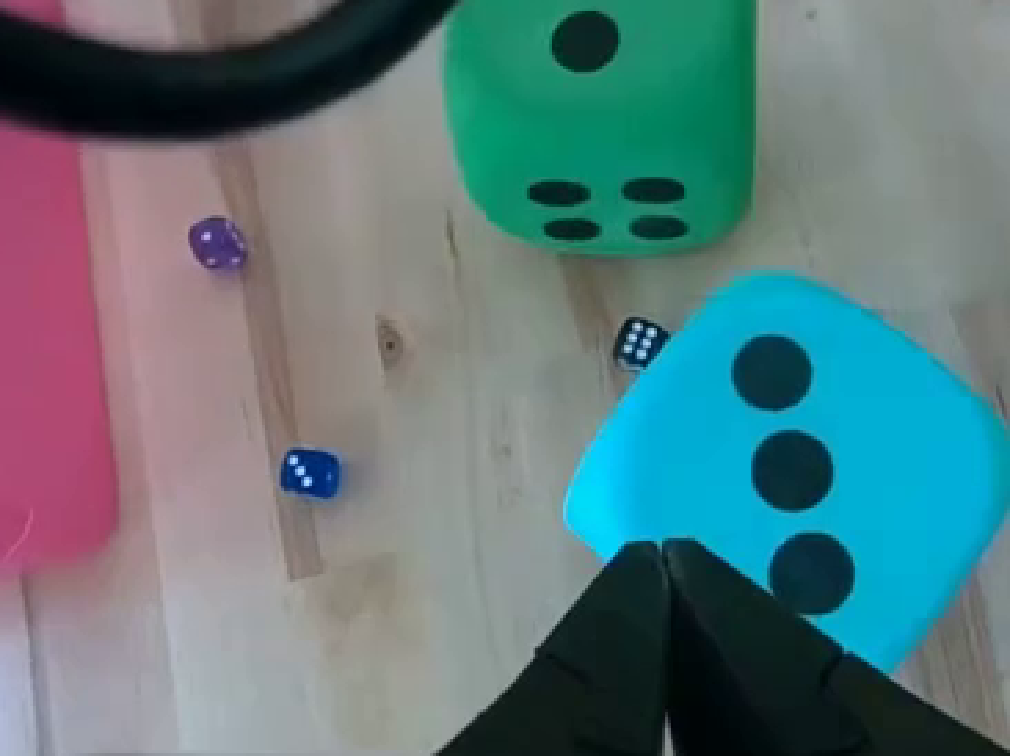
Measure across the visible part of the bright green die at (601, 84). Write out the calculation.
Physical size ≈ 7.6 cm
Endpoints: (445, 84), (754, 84)
Size in the image = 754 - 445 = 309 px
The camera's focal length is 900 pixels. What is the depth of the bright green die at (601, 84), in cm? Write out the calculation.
Distance from the camera = focal length · physical size / size in the image = 900 · 7.6 / 309 = 22.1 cm
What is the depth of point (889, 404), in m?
0.186
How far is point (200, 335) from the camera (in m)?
0.304
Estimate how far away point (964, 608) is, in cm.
24.9
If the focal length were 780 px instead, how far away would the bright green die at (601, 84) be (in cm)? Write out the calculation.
Distance from the camera = focal length · physical size / size in the image = 780 · 7.6 / 309 = 19.2 cm
